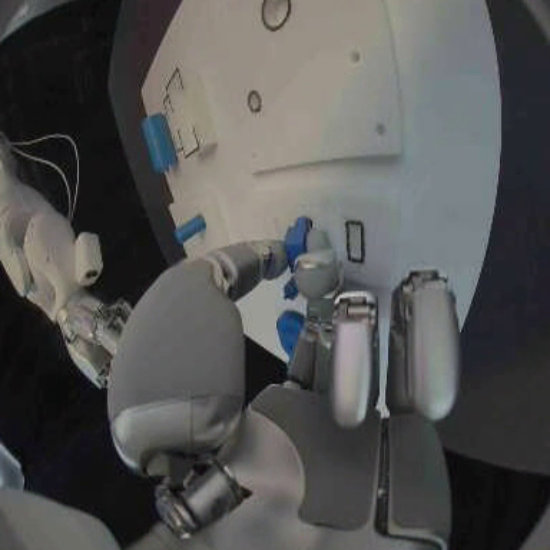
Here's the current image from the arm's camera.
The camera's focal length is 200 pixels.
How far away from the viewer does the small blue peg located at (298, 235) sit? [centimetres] 12.6
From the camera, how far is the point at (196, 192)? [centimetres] 22.3
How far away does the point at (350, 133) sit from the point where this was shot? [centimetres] 8.8
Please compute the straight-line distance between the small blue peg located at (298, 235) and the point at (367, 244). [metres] 0.045
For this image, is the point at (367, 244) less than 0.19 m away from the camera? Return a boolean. True
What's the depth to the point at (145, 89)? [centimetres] 20.5
